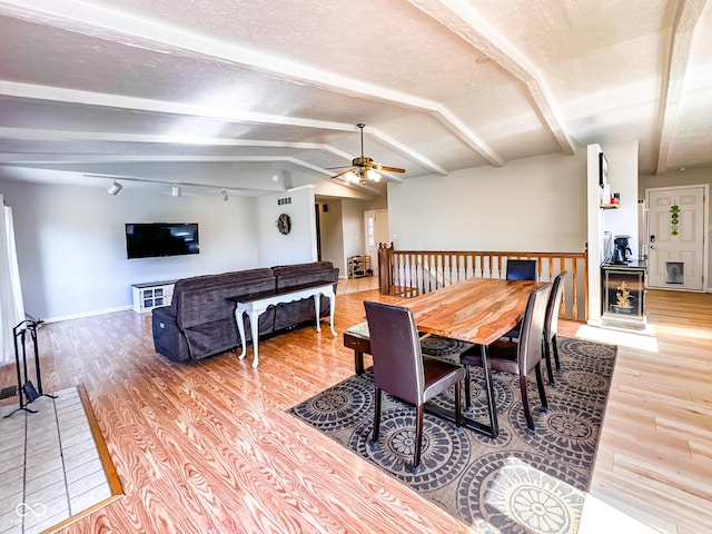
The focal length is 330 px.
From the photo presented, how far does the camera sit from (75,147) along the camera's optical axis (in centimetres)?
386

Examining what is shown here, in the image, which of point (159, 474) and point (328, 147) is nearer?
point (159, 474)

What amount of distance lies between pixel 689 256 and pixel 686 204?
40.5 inches

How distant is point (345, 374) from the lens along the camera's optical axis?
124 inches

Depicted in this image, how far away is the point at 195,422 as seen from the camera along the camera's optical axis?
242cm

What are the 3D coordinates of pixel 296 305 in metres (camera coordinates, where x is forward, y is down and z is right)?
(4.41, 0.52, -0.81)

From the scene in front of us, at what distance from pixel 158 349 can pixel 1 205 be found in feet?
7.23

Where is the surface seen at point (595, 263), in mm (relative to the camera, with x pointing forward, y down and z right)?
(4363, -52, 3216)

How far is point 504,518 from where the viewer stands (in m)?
1.53

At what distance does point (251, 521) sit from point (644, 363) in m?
3.67

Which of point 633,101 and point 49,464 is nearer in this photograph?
point 49,464

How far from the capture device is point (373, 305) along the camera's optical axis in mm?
1912

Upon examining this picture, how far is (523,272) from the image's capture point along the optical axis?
401 cm

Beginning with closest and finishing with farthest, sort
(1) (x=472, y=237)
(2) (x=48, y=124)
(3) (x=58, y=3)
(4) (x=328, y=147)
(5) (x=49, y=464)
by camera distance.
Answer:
(3) (x=58, y=3) < (5) (x=49, y=464) < (2) (x=48, y=124) < (4) (x=328, y=147) < (1) (x=472, y=237)

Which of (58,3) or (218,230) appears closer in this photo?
(58,3)

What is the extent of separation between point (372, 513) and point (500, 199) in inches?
236

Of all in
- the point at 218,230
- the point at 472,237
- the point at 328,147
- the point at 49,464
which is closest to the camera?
the point at 49,464

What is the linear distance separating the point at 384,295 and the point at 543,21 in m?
5.34

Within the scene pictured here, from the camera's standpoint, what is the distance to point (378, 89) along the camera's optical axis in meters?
3.23

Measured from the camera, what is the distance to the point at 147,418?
2.49 m

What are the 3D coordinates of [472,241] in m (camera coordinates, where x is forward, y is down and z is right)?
(6.79, -0.52, 2.43)

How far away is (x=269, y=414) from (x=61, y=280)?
19.1 feet

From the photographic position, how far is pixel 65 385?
314cm
